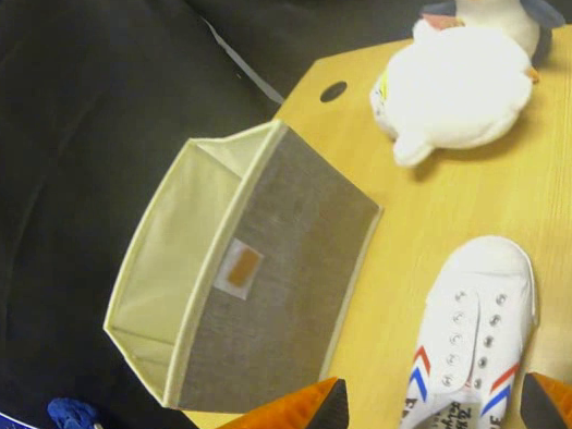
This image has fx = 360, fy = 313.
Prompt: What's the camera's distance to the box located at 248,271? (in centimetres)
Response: 26.9 cm

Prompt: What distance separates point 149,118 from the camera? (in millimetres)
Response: 913 mm

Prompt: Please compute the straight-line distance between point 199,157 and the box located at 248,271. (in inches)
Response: 9.2 in

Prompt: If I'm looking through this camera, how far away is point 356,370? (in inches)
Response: 12.1 in

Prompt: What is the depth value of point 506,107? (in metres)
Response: 0.264 m

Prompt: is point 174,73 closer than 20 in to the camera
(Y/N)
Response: N

